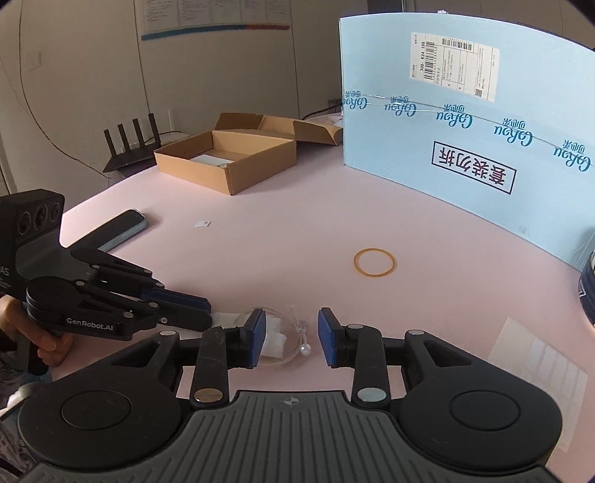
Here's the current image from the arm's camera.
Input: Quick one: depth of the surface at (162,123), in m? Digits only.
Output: 1.425
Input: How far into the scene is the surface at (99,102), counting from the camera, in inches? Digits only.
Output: 43.0
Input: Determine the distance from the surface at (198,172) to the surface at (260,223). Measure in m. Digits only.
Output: 0.185
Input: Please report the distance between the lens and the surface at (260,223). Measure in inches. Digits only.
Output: 13.9
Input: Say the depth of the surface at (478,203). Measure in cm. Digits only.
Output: 32.5
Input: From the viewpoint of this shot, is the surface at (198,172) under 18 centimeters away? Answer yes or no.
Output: no
